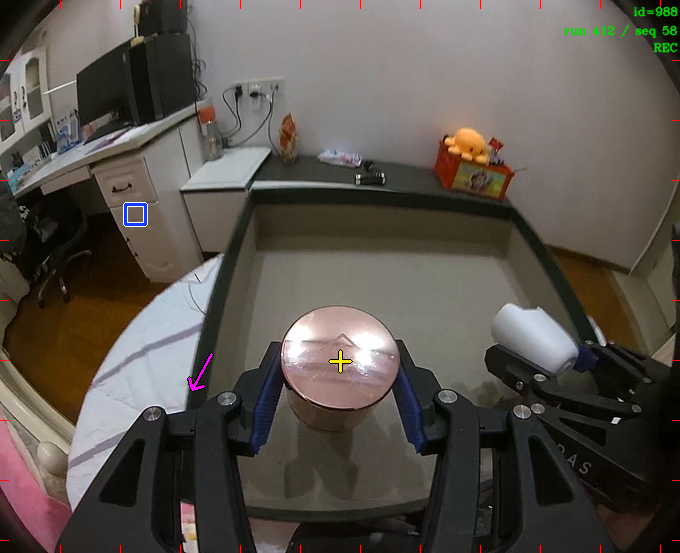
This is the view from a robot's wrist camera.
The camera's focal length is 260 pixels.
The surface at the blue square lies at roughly 77.9 cm from the camera.
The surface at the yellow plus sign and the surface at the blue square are 106.9 cm apart.
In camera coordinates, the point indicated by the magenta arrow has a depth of 10.1 cm.
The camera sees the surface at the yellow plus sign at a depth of 9.4 cm.
